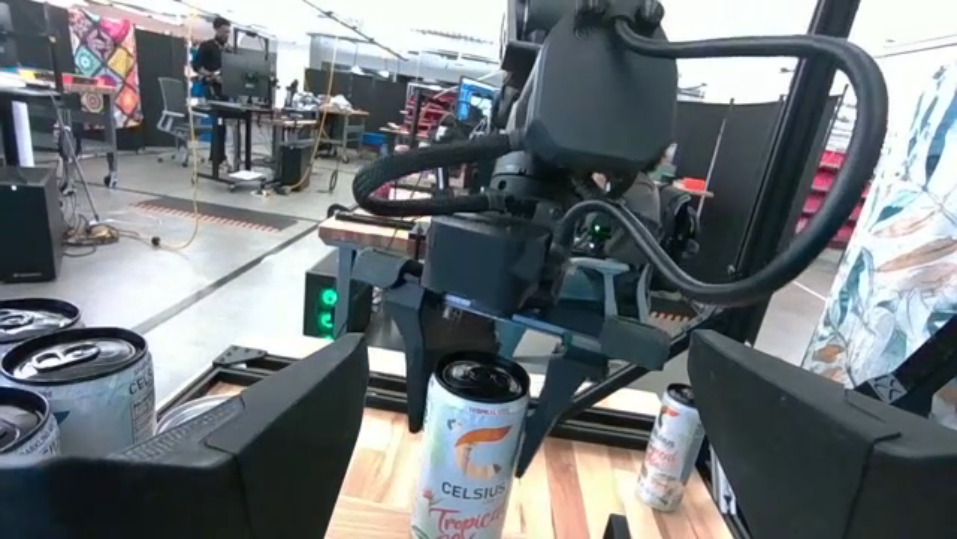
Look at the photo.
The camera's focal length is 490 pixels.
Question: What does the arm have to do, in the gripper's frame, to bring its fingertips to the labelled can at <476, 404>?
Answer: left by 13 millimeters, down by 94 millimeters, forward by 116 millimeters

